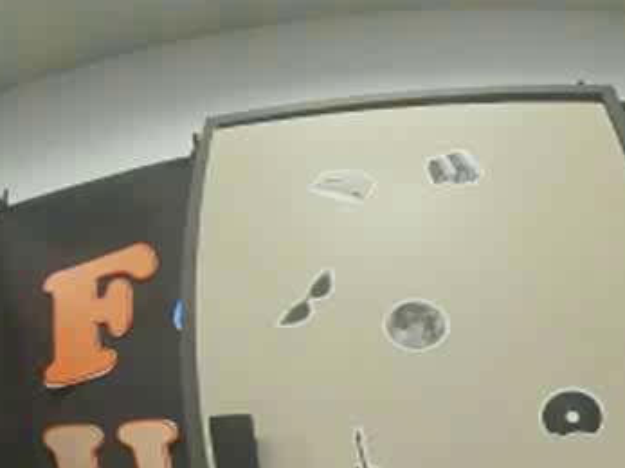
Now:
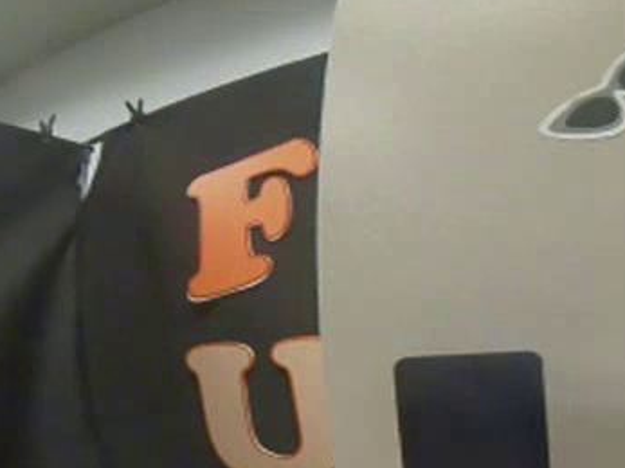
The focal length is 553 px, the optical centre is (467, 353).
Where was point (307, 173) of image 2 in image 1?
[146, 279]
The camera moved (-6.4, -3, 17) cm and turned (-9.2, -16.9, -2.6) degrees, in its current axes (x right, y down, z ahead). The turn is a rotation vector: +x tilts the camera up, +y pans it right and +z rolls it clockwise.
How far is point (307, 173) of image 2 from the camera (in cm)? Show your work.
Match in image 1: (146, 279)
Lens distortion: too large to triangulate
Depth ~ 98.3 cm
